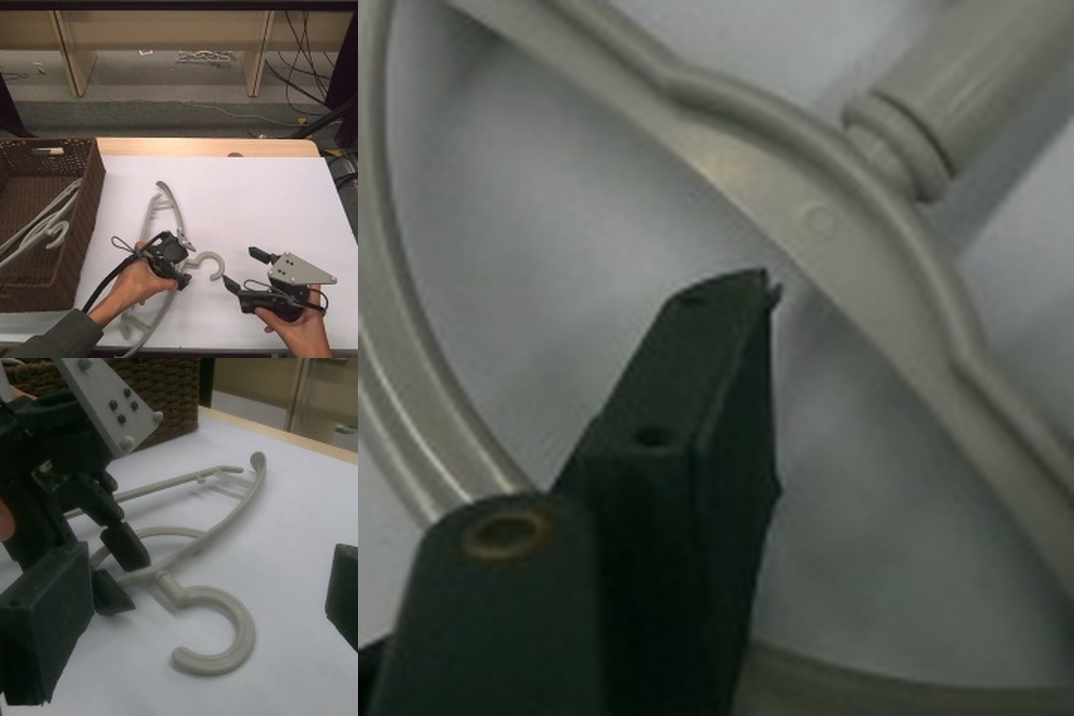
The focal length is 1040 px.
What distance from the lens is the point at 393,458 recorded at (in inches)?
3.61

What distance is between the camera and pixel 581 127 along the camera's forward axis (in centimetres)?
11.9

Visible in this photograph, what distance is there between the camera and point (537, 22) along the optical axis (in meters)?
0.112

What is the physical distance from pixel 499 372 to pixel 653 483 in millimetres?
53

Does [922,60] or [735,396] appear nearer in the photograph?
[735,396]

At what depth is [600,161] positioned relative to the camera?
11.8 centimetres

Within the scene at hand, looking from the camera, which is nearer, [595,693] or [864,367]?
[595,693]

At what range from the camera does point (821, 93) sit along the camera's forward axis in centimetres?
11.4

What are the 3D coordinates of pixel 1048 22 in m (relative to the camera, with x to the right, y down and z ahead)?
(0.034, -0.035, 0.102)

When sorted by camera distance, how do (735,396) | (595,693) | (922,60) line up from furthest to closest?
(922,60) > (735,396) > (595,693)

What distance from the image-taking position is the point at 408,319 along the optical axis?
94 mm

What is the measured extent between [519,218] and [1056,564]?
68 millimetres

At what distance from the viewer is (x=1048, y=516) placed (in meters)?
0.095

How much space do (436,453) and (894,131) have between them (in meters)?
0.051

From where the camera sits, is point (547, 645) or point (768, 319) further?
point (768, 319)

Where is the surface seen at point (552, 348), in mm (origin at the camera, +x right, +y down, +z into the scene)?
(-17, -1, 117)

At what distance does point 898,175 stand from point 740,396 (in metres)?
0.035

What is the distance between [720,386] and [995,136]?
0.046m

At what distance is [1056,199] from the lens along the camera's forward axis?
10.8 centimetres

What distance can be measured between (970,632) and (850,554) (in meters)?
0.014

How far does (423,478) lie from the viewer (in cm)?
9.2

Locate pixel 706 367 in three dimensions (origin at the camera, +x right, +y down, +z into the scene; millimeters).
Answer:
(0, 1, 78)

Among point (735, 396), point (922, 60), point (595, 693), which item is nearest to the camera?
point (595, 693)
